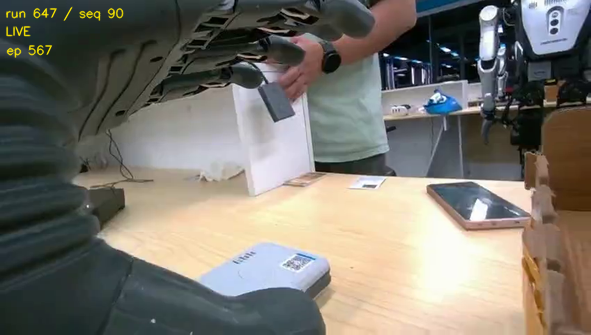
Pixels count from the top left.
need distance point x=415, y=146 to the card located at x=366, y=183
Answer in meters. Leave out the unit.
2.59
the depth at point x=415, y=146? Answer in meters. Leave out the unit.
2.94
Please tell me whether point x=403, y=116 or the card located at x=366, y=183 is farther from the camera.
point x=403, y=116
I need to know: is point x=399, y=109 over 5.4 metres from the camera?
No.
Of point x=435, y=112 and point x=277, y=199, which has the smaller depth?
point x=277, y=199
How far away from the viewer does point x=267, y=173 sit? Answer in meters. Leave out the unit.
0.59
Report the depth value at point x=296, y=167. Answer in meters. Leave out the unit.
0.66
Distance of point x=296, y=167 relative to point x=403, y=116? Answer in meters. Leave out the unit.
2.23
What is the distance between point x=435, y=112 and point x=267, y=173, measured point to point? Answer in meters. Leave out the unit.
2.26
